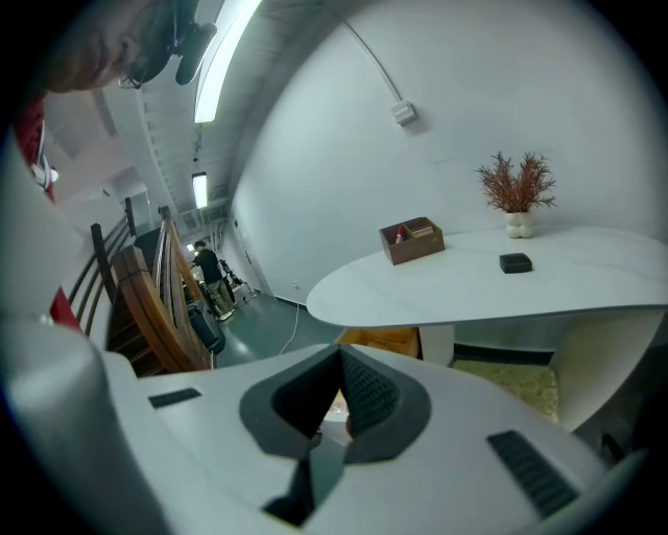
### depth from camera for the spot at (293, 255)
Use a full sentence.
The scene depth at the spot at (293, 255) is 1.73 meters.

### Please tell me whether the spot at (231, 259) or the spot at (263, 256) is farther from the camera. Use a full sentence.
Of the spot at (231, 259) and the spot at (263, 256), the one with the larger depth is the spot at (231, 259).

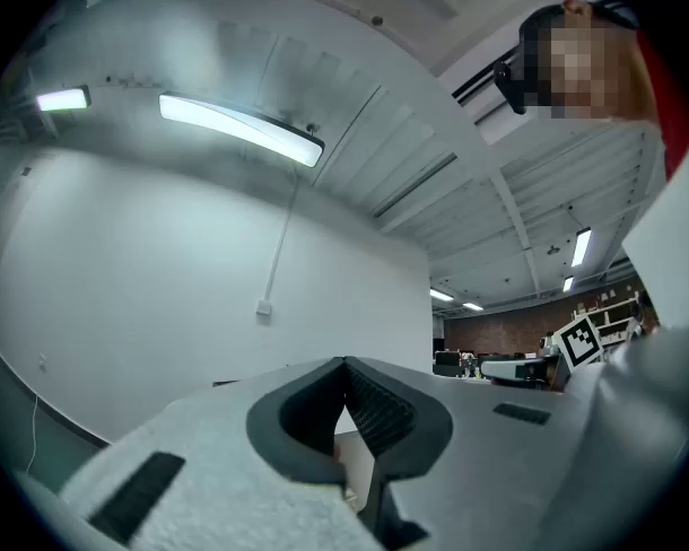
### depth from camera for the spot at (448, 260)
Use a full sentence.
The scene depth at the spot at (448, 260) is 2.76 meters.

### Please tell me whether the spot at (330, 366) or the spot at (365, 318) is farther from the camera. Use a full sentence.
Of the spot at (330, 366) and the spot at (365, 318), the one with the larger depth is the spot at (365, 318).

